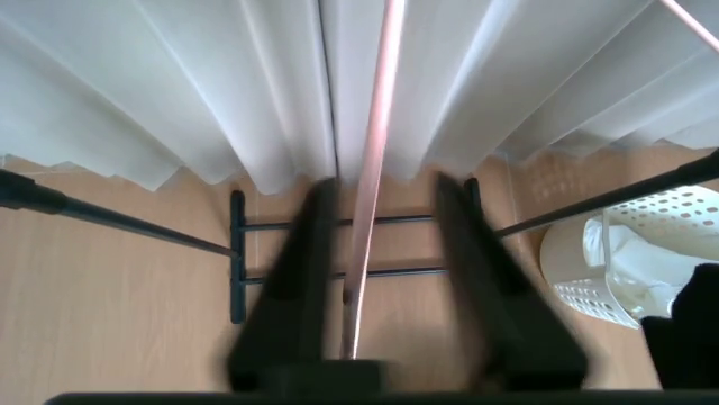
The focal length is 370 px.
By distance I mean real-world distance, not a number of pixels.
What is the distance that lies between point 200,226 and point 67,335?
49.7cm

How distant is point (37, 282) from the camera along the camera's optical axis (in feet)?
3.704

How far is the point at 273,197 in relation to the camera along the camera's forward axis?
1202 mm

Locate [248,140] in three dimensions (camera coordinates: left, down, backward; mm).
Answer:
(239, -141, -816)

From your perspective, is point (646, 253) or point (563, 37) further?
point (646, 253)

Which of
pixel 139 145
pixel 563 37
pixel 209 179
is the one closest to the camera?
pixel 563 37

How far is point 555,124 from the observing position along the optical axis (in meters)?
0.943

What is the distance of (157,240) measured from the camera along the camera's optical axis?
1163mm

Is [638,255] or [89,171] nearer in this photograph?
[638,255]

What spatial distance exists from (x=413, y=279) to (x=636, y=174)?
86.0 cm

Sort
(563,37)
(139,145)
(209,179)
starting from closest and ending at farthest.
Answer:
(563,37), (139,145), (209,179)

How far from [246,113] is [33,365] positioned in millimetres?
1040

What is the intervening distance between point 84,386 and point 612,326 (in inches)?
62.96

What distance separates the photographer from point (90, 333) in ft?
3.592

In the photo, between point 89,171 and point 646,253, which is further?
point 89,171

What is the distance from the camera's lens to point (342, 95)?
65.1 cm

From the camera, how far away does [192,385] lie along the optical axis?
106.3 cm

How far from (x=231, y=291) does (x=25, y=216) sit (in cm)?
73.4

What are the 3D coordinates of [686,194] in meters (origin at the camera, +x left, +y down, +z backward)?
(-0.846, -0.024, -0.926)

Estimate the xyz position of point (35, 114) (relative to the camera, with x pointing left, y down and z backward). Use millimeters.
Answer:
(622, -173, -704)

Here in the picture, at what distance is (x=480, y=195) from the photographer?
120.9 cm

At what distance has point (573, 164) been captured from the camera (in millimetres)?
1251

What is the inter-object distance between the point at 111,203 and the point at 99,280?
24.8 cm
